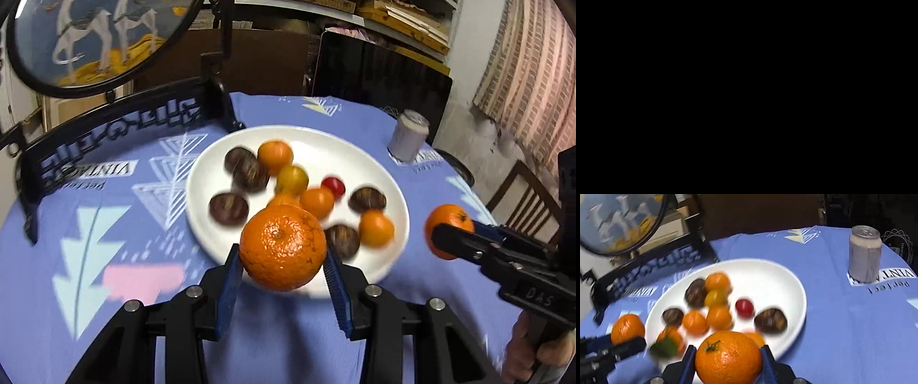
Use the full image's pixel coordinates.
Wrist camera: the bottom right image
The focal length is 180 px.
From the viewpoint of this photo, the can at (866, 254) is 21.1 centimeters away.
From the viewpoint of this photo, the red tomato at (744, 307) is 25.1 centimeters away.
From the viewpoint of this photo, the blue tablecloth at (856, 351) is 16.9 centimeters away.
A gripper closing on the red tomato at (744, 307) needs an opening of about 2.6 centimeters.
